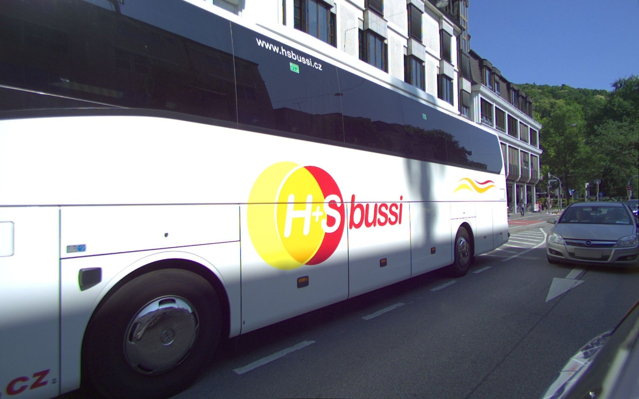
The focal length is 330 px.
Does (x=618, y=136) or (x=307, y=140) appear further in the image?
(x=618, y=136)

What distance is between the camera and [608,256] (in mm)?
6873

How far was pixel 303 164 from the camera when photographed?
12.3 ft

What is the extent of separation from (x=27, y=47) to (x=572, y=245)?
9.28 metres

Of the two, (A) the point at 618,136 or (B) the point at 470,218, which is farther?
(A) the point at 618,136

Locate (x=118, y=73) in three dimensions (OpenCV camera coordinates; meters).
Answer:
(-1.42, -0.85, 2.38)

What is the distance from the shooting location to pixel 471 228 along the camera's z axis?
24.5ft

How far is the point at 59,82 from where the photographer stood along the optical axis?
2130 mm

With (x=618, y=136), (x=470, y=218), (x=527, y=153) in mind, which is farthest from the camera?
(x=618, y=136)

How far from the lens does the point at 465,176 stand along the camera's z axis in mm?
6989

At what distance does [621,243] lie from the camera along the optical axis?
6.81 meters

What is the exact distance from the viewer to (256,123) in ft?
10.6

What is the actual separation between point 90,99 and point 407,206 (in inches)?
171

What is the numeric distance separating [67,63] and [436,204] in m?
5.51

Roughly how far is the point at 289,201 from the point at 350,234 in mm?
1043

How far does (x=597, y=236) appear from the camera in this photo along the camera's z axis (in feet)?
23.1

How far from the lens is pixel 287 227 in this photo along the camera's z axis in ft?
11.5

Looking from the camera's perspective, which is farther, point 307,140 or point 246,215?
point 307,140

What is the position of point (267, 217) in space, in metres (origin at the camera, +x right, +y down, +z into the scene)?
(-0.49, 0.22, 3.35)

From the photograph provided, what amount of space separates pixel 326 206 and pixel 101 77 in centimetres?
250

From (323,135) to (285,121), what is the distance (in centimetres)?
54

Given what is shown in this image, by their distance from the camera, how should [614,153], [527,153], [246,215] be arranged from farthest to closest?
[614,153], [527,153], [246,215]

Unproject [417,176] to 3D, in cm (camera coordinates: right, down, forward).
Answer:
(171, -32, 555)
